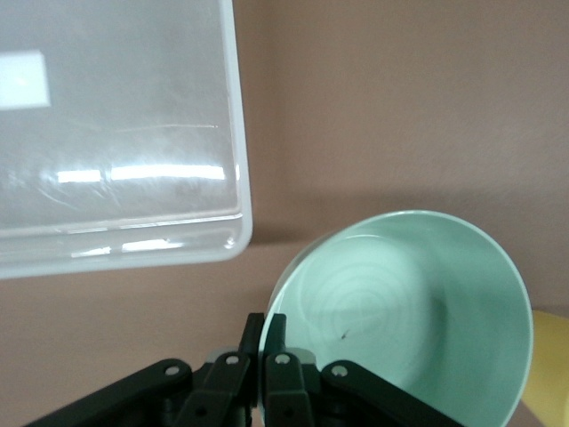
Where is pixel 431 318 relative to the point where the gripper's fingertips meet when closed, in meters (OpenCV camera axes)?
(0.088, -0.008, 0.020)

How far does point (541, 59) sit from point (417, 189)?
12.5cm

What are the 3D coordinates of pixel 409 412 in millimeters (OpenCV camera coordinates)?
(32, 52, 91)

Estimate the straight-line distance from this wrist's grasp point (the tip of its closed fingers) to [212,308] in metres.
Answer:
0.098

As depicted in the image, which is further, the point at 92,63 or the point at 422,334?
the point at 92,63

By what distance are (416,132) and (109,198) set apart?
0.223 metres

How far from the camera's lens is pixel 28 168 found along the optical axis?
0.790ft

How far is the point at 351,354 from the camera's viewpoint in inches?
7.48

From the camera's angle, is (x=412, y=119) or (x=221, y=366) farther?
(x=412, y=119)

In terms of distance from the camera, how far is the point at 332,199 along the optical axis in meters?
0.246

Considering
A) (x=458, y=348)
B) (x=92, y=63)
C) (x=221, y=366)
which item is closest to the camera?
(x=221, y=366)

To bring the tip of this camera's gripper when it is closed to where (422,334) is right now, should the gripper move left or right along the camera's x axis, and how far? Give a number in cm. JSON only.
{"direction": "right", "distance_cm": 8.4}

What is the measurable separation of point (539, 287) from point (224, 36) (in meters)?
0.291

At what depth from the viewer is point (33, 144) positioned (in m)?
0.239

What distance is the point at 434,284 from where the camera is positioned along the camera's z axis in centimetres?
18.1

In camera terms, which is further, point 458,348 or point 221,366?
point 458,348

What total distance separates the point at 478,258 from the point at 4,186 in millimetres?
302

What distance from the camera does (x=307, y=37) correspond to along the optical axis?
0.237 meters

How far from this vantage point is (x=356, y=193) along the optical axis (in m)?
0.246

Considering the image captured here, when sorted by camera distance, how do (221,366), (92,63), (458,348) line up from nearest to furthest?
(221,366), (458,348), (92,63)

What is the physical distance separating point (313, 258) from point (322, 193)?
0.260 ft

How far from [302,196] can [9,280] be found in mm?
221

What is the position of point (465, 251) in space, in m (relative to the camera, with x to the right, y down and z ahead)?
(0.082, 0.016, 0.158)

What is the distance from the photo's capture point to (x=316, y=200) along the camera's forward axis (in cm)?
24.6

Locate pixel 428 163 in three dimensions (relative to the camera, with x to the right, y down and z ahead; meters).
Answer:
(0.101, -0.039, 0.245)

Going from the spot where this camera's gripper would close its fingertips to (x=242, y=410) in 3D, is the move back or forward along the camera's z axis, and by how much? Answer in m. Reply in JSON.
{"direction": "back", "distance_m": 0.059}

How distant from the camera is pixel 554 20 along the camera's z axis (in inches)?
9.41
